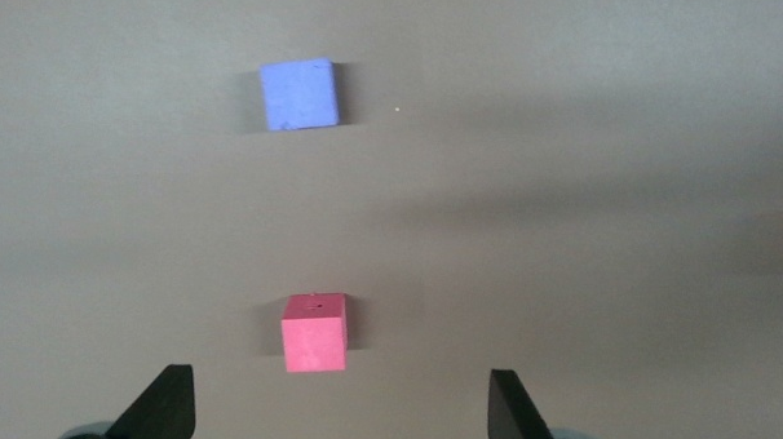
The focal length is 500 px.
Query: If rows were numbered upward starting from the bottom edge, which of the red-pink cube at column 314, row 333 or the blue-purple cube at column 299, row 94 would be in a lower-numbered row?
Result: the red-pink cube
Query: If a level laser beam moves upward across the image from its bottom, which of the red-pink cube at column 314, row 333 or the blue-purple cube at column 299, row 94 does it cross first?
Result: the red-pink cube
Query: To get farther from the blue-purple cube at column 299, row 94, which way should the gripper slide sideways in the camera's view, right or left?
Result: right
